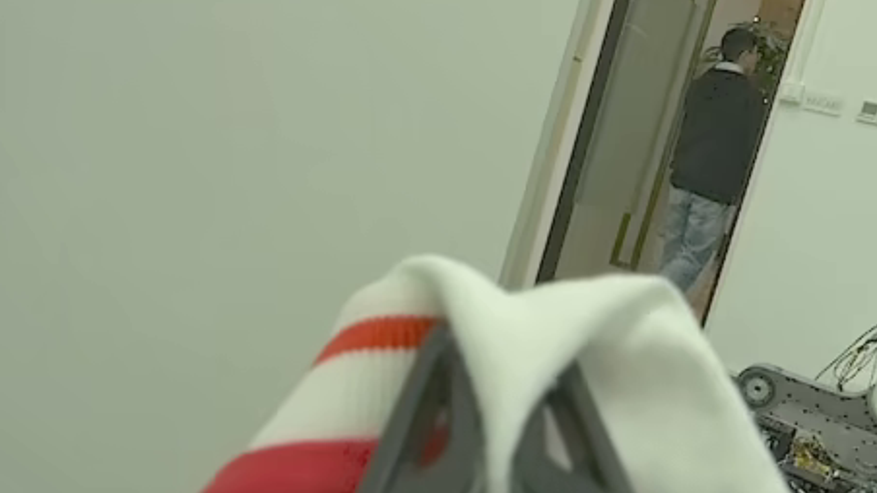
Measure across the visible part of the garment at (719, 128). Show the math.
Physical size ≈ 55.6 cm
Edge pixels: (698, 192), (739, 69)
Size in the image = √((739 - 698)² + (192 - 69)²) = 130 px
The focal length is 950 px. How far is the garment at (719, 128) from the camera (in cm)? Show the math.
Distance = focal length × physical size / size in the image = 950 × 55.6 / 130 = 406.3 cm
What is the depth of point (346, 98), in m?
0.929
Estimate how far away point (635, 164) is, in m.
4.349
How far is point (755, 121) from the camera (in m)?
4.058
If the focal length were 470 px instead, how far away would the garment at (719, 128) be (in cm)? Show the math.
Distance = focal length × physical size / size in the image = 470 × 55.6 / 130 = 201.0 cm
